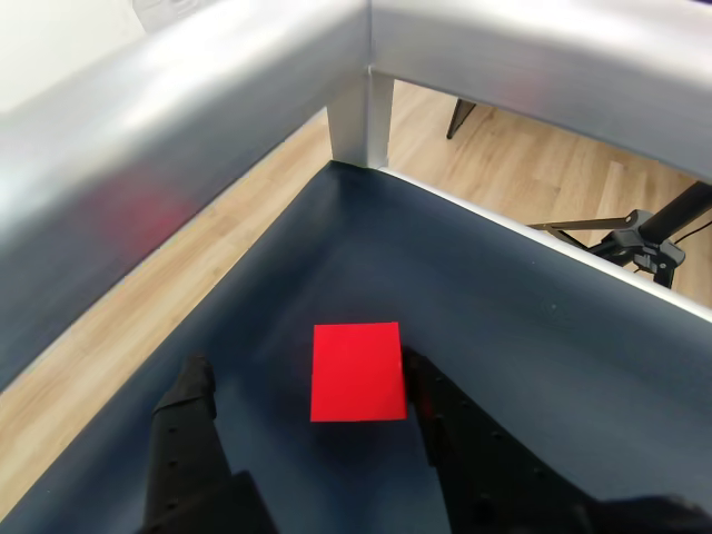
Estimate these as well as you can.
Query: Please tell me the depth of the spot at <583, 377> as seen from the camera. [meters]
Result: 0.136 meters or so.
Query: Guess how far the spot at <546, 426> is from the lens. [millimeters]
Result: 129 millimeters, roughly.
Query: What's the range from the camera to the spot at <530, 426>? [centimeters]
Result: Close to 12.9 centimeters.
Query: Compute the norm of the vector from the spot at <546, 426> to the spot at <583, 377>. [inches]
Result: It comes to 1.3 inches.
